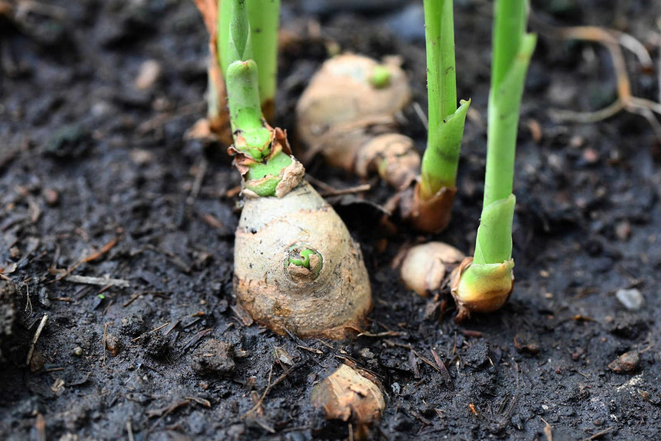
Operator: Work out how far the dry twig near (36, 338) is from the thick green stalk near (253, 129). (in inches)
Robot: 3.9 inches
Operator: Find the depth of the spot at pixel (644, 295). (in inches)
Robot: 13.0 inches
Operator: Let me know whether the thick green stalk near (253, 129) is farther from the camera than 5.8 inches. Reply YES or NO.
Robot: YES
